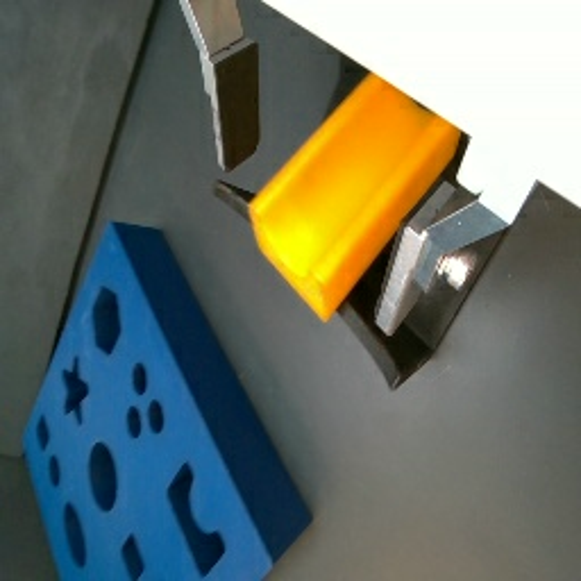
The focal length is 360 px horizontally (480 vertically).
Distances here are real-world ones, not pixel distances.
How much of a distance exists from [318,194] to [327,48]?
11.4 centimetres

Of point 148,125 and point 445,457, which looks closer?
point 445,457

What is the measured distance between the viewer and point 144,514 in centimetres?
26.3

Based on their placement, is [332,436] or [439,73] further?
[332,436]

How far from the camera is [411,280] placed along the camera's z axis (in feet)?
0.38

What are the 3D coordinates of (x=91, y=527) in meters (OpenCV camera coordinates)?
(-0.164, 0.151, 0.301)

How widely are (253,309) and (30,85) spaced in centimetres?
27.1

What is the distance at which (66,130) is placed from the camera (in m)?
0.35

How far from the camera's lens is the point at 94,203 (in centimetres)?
38.6

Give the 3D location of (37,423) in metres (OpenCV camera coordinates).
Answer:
(-0.248, 0.099, 0.355)

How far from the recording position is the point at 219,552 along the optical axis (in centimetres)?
25.1

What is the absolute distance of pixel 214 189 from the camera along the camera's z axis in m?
0.19

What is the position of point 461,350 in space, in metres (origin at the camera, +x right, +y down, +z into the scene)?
(0.098, 0.024, 0.194)

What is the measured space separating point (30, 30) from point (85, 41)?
0.146 feet

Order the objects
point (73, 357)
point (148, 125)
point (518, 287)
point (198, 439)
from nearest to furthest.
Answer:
point (518, 287) → point (198, 439) → point (73, 357) → point (148, 125)

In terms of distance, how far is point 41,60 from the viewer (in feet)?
1.06

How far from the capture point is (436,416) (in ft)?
0.66

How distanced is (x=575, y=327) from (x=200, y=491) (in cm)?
22.0

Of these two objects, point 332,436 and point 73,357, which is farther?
point 73,357

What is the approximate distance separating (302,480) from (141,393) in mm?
129

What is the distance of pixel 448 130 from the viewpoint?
164 millimetres

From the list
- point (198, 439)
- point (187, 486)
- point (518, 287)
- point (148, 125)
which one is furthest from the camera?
point (148, 125)

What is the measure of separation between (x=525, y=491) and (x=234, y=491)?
0.516 feet
